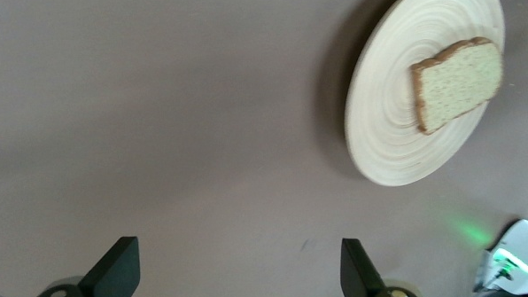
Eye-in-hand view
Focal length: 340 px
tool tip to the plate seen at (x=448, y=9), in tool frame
Right: 25.9 cm; up: 19.5 cm; forward: 30.7 cm.
